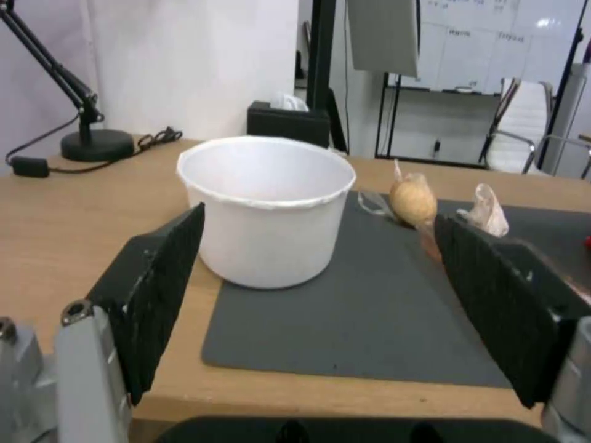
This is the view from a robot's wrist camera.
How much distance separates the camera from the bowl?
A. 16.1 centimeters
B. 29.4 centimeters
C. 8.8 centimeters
B.
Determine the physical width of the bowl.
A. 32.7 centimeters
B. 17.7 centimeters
B.
